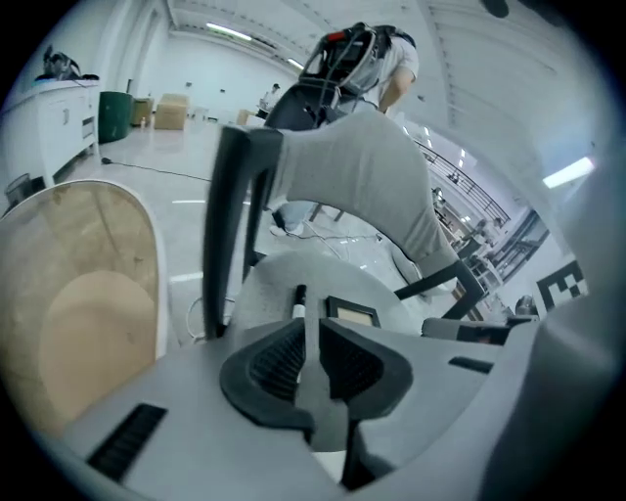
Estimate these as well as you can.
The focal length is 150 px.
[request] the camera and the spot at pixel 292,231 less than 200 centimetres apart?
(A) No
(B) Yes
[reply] B
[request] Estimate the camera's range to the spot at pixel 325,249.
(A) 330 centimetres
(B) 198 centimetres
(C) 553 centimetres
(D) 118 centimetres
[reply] D
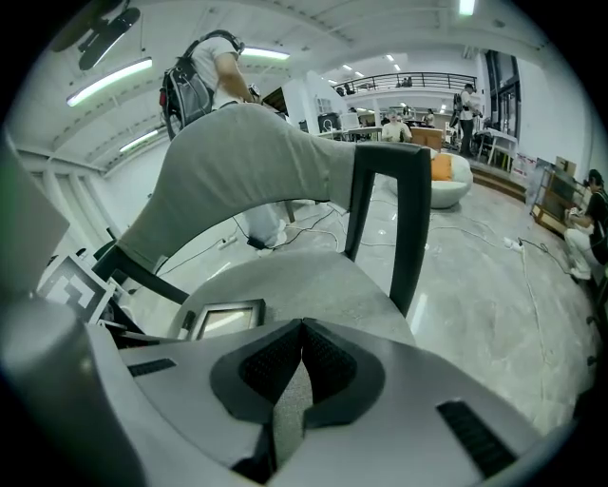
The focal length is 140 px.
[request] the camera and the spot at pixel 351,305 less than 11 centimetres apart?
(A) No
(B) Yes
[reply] A
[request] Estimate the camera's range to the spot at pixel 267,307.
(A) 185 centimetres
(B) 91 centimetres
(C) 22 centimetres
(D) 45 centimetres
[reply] C
